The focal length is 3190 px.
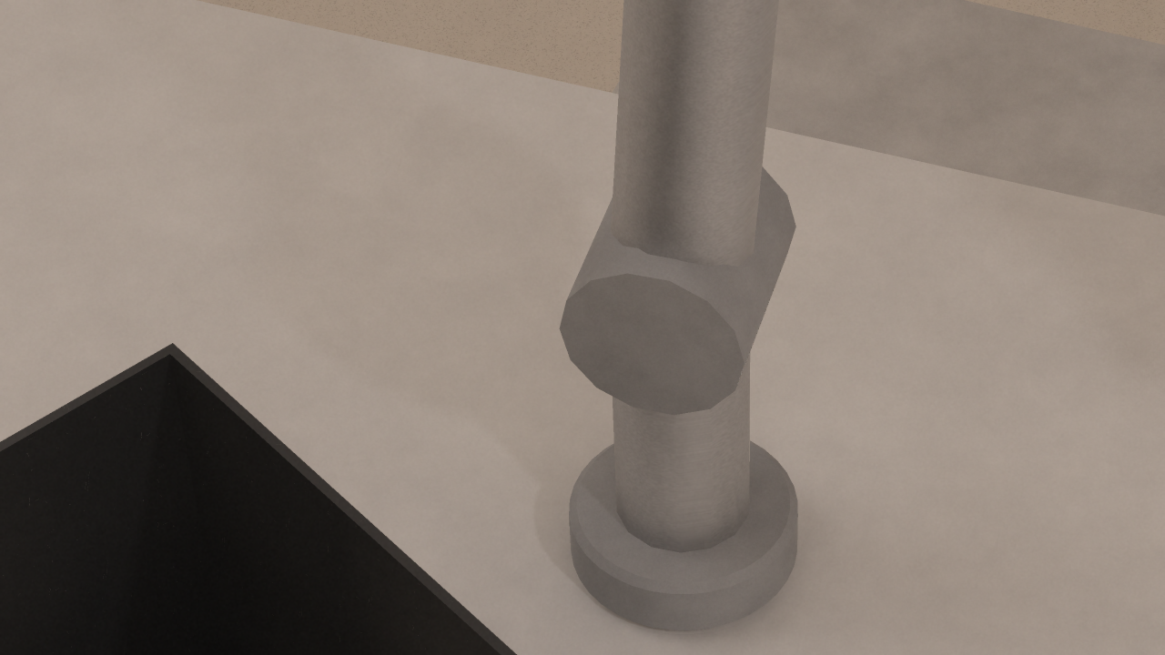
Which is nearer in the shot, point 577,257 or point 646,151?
point 646,151

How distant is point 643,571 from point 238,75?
49.1cm

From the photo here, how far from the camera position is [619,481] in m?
1.56

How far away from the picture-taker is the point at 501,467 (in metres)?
1.66

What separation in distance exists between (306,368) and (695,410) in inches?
12.49

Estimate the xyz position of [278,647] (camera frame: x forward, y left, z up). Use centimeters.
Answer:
(148.2, 14.1, -14.9)

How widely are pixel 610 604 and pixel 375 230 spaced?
12.45 inches

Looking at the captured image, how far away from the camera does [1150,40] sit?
9.845 ft

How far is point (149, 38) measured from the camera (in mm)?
1923

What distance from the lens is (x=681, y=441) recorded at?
151.0 centimetres

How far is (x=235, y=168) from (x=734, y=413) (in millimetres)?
442

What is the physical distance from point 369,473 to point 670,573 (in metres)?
0.19

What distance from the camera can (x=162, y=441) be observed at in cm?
143.7

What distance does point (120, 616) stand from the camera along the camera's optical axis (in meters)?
1.48

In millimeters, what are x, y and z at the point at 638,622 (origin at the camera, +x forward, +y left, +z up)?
(1573, -28, -146)

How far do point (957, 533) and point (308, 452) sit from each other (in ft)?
1.12

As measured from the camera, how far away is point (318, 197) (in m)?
1.81

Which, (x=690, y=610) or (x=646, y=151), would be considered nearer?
(x=646, y=151)

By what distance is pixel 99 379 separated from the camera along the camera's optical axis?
171.5 cm

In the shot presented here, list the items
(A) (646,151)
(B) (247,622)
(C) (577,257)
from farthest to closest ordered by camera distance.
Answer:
(C) (577,257) > (B) (247,622) > (A) (646,151)

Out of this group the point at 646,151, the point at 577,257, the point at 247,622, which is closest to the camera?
the point at 646,151

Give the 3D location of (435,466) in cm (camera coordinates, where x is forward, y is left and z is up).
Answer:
(166.0, 7.7, -7.2)

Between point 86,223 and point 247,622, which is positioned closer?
point 247,622
